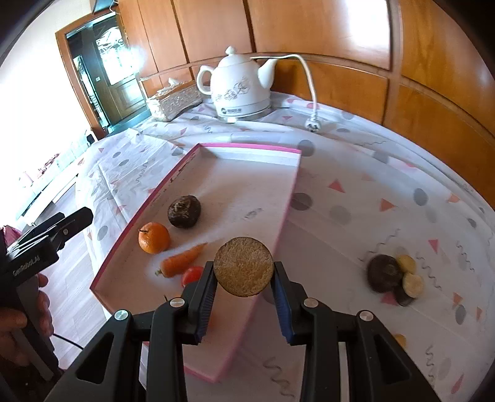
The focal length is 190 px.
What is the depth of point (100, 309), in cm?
23.0
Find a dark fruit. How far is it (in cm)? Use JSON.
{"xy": [184, 211], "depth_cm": 22.5}
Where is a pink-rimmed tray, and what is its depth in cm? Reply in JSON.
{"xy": [243, 185], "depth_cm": 27.1}
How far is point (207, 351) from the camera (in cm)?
14.2
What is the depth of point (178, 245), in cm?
22.3
